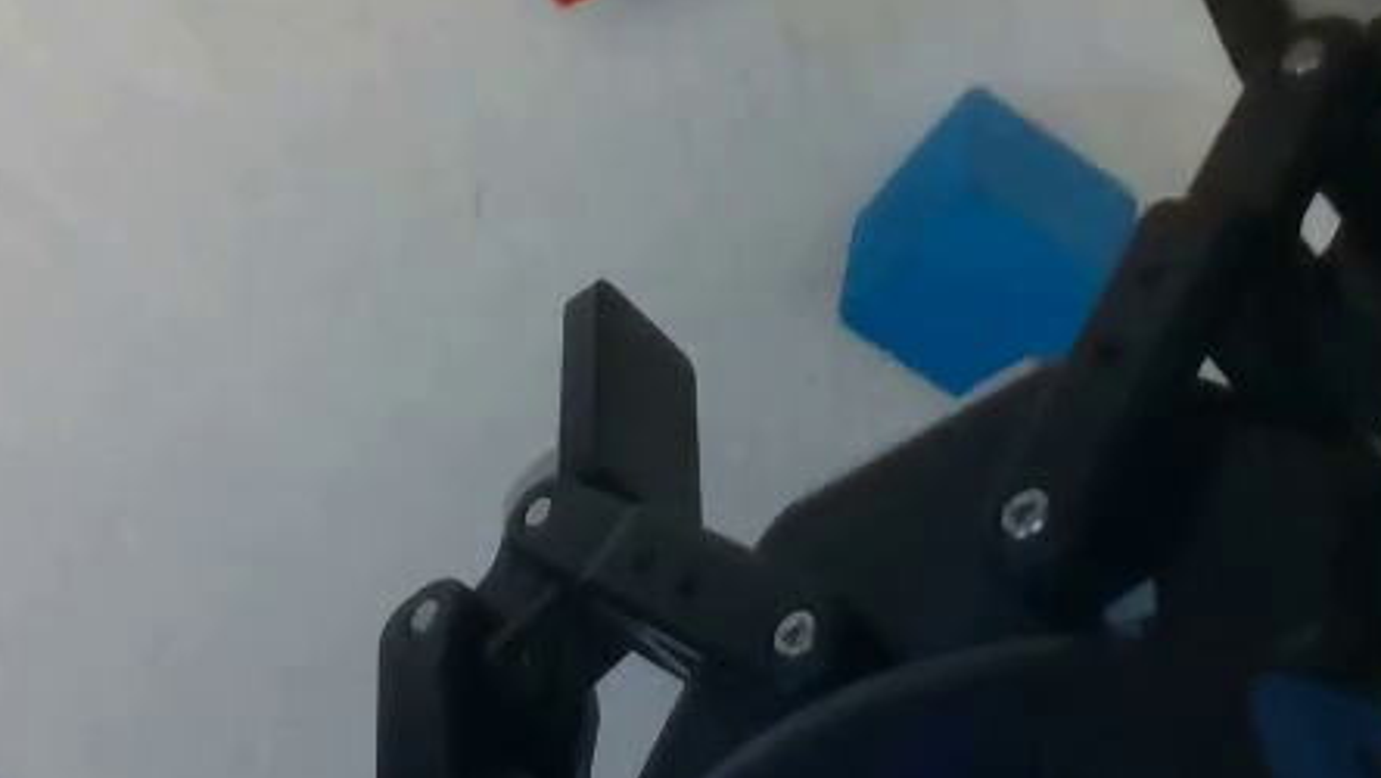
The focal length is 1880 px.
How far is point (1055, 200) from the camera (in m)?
0.437
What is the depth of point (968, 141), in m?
0.435
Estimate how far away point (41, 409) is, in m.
0.569
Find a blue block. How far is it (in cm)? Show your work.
Position in the image: (990, 244)
Opposite edges: (908, 363), (1059, 142)
Size in the image = sqrt((1059 - 908)^2 + (363 - 142)^2) = 268 px
True size: about 6.6 cm
Depth = focal length * true size / size in the image = 1880 * 6.6 / 268 = 46.3 cm
